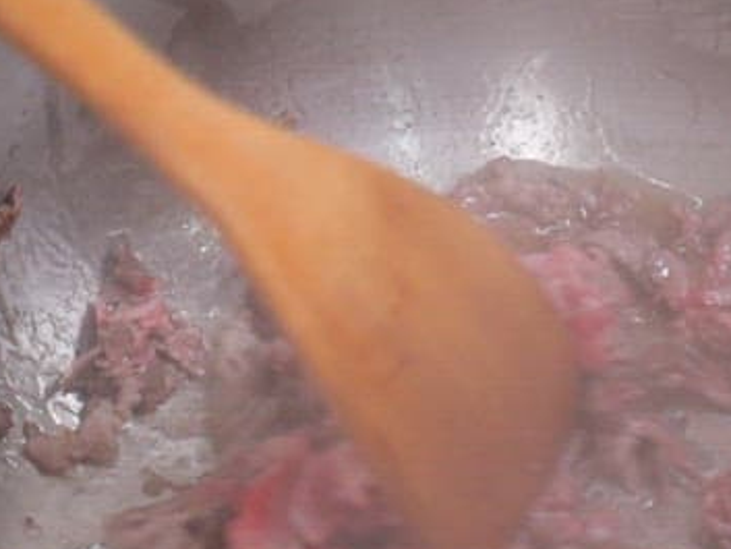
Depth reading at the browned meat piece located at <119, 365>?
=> I'd estimate 20.2in.
